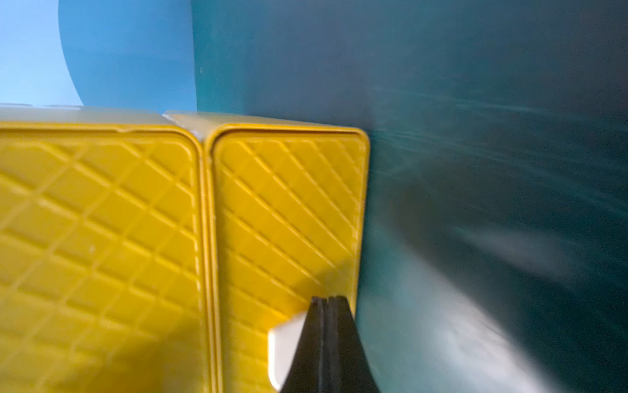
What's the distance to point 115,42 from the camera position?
About 43.8cm.
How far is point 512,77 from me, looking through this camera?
About 7.1cm.
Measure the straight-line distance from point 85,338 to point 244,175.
About 5.8cm.
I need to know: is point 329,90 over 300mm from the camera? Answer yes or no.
No.
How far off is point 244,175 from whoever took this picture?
About 8.1cm.
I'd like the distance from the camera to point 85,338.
About 6.8cm.
